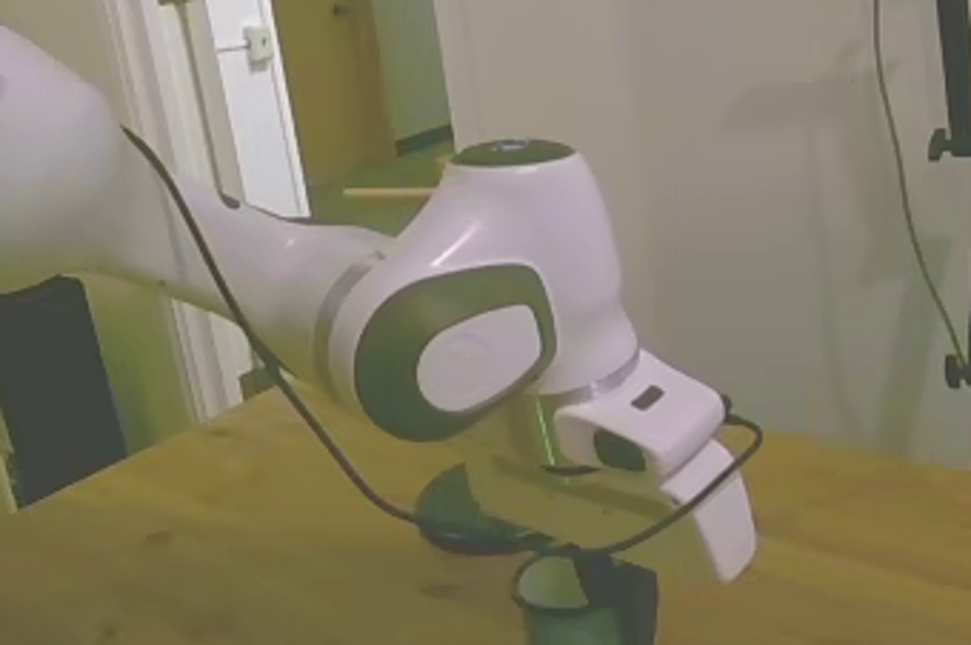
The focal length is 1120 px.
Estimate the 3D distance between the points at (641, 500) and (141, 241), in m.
0.304
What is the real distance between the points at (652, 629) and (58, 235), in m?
0.447
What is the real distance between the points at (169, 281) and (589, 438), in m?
0.237
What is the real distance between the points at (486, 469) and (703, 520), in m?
0.172
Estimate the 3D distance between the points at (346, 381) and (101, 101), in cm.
17.7
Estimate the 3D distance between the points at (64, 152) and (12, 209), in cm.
2.9
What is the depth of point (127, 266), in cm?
56.5
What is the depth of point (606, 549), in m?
0.679
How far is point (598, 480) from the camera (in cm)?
65.1
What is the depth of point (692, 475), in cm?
59.7
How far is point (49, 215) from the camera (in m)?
0.439
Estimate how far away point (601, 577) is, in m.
0.695
